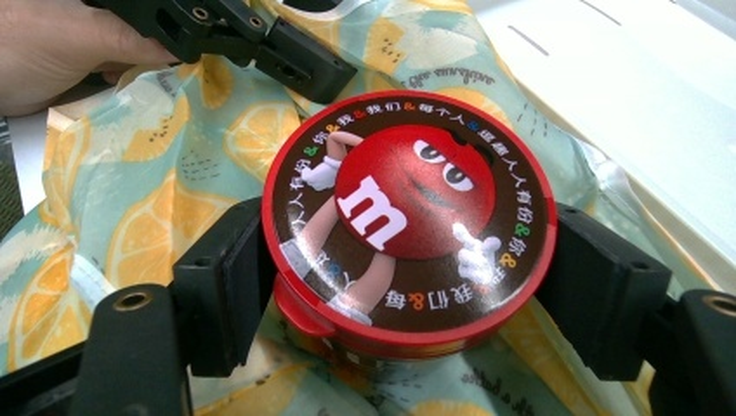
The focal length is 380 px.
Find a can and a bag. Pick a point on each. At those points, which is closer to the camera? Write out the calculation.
Can: pixel (408, 215), depth: about 6.9 cm
Bag: pixel (174, 215), depth: about 11.5 cm
Depths: 6.9 < 11.5
Closer: can
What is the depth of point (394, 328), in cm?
6.0
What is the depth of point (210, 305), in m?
0.067
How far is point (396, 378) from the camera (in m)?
0.126
